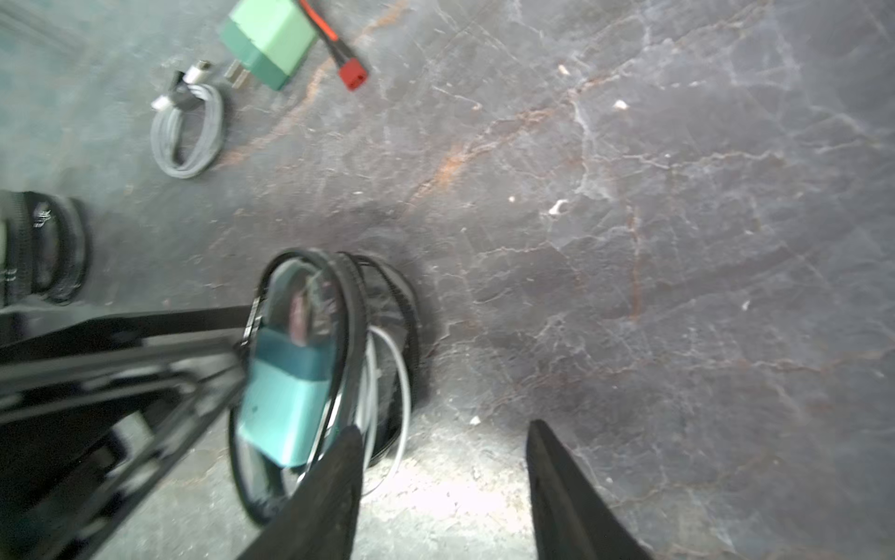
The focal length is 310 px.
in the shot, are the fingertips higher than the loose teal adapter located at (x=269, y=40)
No.
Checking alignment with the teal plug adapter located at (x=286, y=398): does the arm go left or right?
That's left.
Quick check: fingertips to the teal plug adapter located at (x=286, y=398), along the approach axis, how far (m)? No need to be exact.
Close to 0.02 m.
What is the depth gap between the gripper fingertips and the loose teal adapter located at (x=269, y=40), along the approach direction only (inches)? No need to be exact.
Still 6 in.
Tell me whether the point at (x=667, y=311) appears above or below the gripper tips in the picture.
The point at (x=667, y=311) appears above the gripper tips in the picture.
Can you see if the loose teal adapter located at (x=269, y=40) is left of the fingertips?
Yes.
